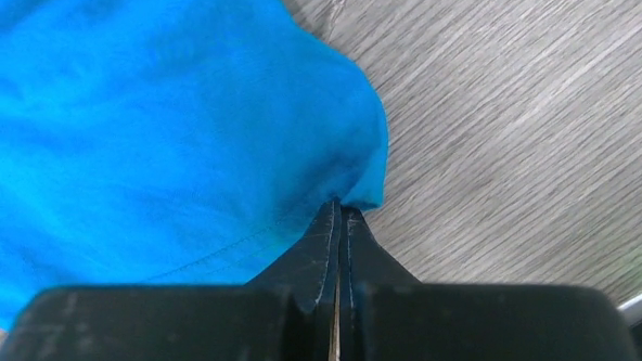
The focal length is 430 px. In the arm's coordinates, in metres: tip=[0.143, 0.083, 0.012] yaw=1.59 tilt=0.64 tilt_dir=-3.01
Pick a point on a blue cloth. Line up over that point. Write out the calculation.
Blue cloth: at (181, 129)
Going straight down, the gripper lands at: (341, 219)
Gap right in the picture ≈ -0.054 m
Gap up in the picture ≈ 0.031 m
Picture right, in the arm's axes = (cos(yaw), sin(yaw)) = (cos(1.59), sin(1.59)) = (-0.019, 1.000)
Picture up, in the arm's axes = (-sin(yaw), cos(yaw)) = (-1.000, -0.019)
Move = gap right * picture right + gap up * picture up = -0.054 * (-0.019, 1.000) + 0.031 * (-1.000, -0.019) = (-0.030, -0.055) m
Target = tip + move = (0.143, 0.083) + (-0.030, -0.055) = (0.113, 0.028) m
Distance to move = sqrt((-0.030)^2 + (-0.055)^2) = 0.063 m
Lined up before the move (within 0.02 m)? 0.063 >= 0.02, so no
